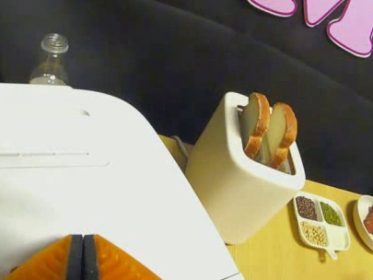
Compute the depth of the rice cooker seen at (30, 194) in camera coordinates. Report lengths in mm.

166 mm

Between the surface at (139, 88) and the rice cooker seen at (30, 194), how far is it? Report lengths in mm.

436 mm

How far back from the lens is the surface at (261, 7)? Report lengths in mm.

502 mm

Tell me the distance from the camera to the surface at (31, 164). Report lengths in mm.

185 mm

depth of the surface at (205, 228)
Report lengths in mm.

205 mm

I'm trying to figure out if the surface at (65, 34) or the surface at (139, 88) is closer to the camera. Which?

the surface at (65, 34)

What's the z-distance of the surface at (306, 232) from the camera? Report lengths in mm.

507 mm

